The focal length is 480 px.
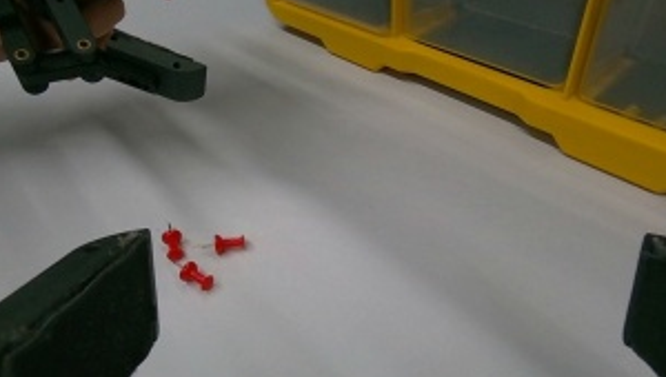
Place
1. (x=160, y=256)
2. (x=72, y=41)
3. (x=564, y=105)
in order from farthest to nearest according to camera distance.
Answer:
(x=564, y=105), (x=160, y=256), (x=72, y=41)

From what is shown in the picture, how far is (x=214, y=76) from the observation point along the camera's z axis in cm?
35.6

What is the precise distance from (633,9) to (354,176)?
14.6 cm

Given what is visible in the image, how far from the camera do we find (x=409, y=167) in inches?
10.03

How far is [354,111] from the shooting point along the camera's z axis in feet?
0.98

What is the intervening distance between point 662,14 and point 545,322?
0.14 metres

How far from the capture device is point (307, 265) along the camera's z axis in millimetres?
210

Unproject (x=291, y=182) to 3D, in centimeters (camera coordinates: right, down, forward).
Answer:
(-2.1, -0.3, 25.3)

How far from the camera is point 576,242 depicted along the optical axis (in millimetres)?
205

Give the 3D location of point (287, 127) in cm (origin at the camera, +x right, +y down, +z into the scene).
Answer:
(-2.7, -3.7, 29.4)

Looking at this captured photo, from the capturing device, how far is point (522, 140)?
0.26m

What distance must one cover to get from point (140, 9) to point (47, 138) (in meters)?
0.22

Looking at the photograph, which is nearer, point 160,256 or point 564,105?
point 160,256

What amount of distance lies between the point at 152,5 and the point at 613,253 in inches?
18.07

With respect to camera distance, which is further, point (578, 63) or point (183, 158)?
point (183, 158)

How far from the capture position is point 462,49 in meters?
0.29

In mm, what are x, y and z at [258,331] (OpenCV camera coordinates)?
(-29, 56, 186)

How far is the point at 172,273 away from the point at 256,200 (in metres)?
0.06

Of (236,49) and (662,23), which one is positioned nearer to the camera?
(662,23)

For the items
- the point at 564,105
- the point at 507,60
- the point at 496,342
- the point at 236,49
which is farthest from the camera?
the point at 236,49

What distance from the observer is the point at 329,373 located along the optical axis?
17.0cm

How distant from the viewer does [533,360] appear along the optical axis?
16.6 centimetres

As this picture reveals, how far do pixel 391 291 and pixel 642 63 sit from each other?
0.504 feet
